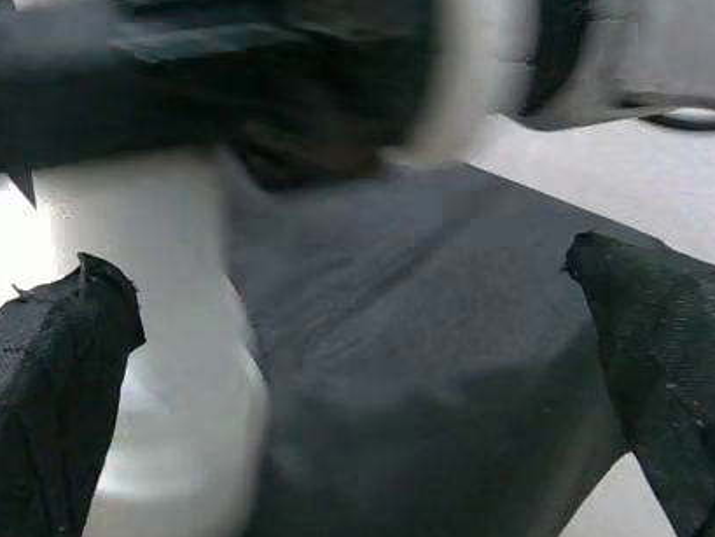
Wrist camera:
lens-to-pixel (84,478) distance = 84 millimeters
pixel (624,77) depth (from camera) = 170 millimeters
farther target (pixel (696,492), pixel (591,91)) = pixel (591,91)
pixel (336,244) depth = 374 millimeters
